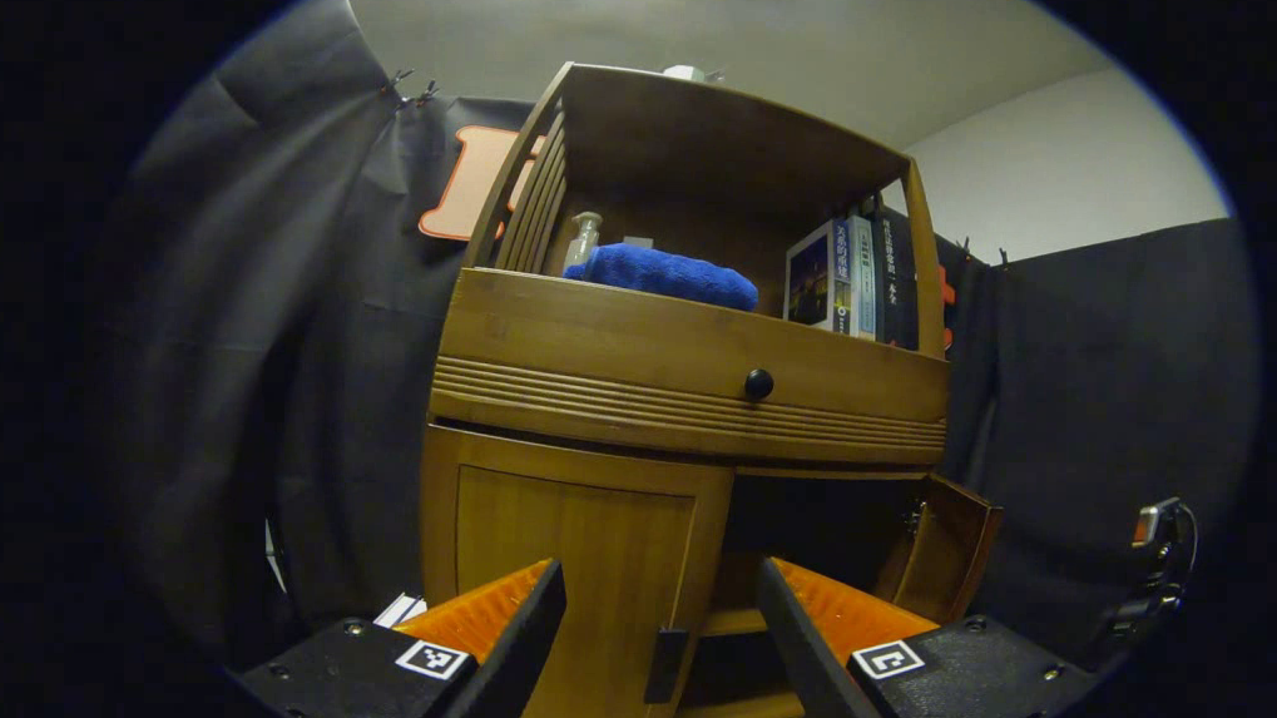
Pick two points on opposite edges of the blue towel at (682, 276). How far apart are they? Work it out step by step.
Real size ≈ 17.5 cm
Edge pixels: (588, 259), (756, 290)
Size in pixels = sqrt((756 - 588)^2 + (290 - 259)^2) = 171 px
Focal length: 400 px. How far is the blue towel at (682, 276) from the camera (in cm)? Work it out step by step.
Distance from the camera = focal length * real size / size in pixels = 400 * 17.5 / 171 = 40.9 cm
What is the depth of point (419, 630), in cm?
7.5
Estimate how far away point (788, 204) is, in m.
0.691
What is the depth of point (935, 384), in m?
0.398
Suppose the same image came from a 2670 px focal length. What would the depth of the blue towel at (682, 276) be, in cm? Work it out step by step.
Distance from the camera = focal length * real size / size in pixels = 2670 * 17.5 / 171 = 273.2 cm
